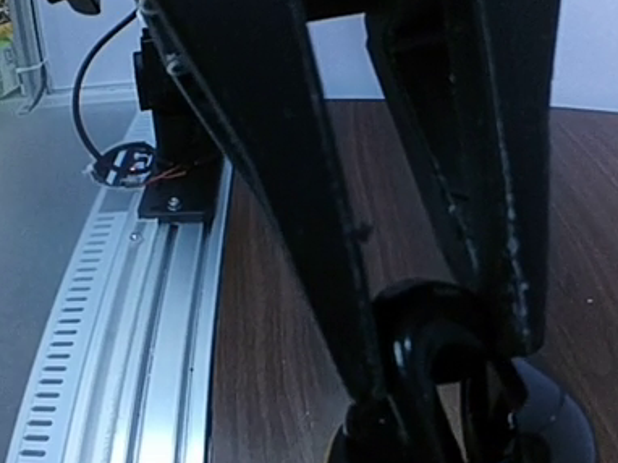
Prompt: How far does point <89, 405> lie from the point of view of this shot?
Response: ~32.0 cm.

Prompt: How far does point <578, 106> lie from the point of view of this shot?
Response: ~74.2 cm.

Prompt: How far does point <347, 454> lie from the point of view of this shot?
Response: ~7.6 cm.

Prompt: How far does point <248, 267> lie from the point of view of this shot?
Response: ~42.4 cm.

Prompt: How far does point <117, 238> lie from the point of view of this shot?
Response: ~44.9 cm.

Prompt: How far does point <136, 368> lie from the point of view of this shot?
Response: ~34.4 cm.

